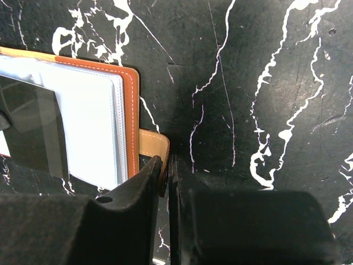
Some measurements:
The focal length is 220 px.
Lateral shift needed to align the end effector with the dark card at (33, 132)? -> I'd say 10.4 cm left.
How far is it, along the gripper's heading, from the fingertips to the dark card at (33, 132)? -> 2.8 cm forward.
